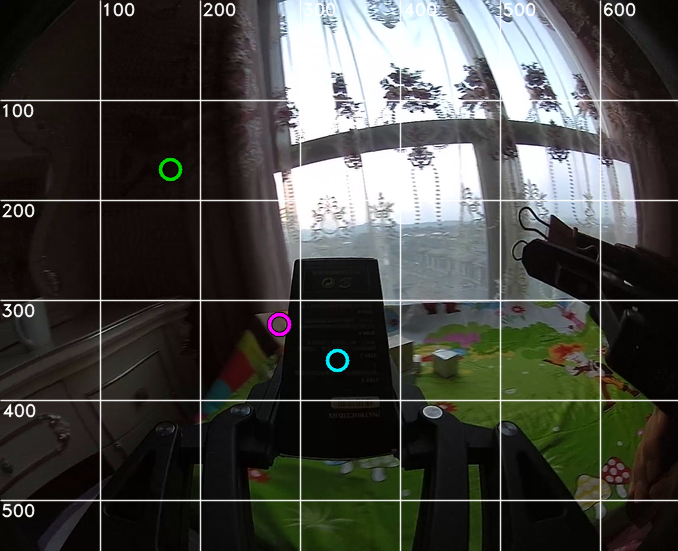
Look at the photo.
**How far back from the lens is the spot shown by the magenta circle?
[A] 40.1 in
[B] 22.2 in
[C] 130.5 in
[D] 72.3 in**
B

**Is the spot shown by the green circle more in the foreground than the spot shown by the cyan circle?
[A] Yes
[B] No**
B

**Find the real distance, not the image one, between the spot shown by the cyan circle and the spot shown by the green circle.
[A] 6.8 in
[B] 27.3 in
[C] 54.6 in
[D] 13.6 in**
B

